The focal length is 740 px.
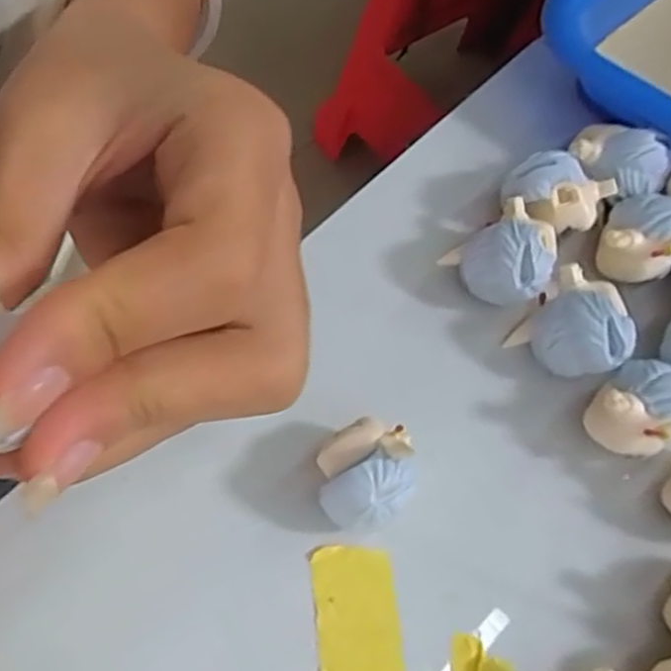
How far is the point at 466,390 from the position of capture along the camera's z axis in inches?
8.44

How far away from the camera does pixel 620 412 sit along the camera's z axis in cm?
19.5

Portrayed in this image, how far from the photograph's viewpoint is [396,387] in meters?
0.214

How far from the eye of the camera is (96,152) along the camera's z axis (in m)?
0.139

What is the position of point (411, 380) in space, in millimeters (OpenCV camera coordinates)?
(19, 13, 215)

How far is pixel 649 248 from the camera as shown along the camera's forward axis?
0.219 metres

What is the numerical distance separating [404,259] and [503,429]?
0.057 meters

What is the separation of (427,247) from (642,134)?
0.218 ft

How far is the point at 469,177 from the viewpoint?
0.247 meters

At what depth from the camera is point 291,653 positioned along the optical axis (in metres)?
0.174

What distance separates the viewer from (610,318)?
0.674ft

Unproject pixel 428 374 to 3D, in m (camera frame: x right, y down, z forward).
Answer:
(0.024, 0.012, 0.216)

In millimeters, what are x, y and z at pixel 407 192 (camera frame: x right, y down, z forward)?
(20, -44, 242)

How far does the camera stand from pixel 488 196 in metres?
0.243
